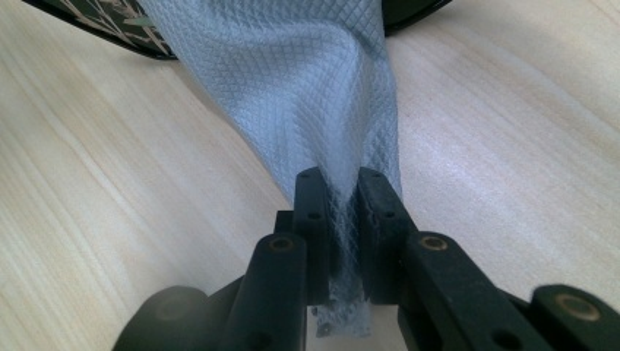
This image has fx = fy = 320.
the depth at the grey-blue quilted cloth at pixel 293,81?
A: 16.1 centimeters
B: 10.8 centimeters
B
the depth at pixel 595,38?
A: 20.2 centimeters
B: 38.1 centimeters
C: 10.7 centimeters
C
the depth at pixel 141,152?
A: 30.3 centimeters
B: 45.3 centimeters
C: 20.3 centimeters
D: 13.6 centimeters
D
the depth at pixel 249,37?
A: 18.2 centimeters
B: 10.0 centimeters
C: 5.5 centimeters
B
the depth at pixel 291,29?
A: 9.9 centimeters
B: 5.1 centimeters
A
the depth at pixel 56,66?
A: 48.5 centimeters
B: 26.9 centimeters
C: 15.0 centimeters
C
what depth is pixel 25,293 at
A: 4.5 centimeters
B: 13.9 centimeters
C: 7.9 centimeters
B
